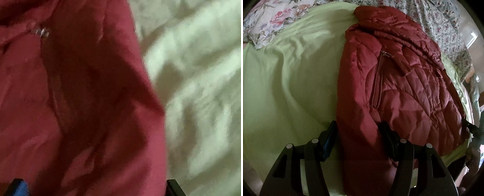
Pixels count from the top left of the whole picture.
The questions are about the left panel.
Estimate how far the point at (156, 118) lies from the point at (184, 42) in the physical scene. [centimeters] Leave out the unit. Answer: 10.6
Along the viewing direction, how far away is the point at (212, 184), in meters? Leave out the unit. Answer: 0.124
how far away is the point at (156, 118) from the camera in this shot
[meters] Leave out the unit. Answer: 0.115
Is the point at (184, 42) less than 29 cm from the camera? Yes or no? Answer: yes
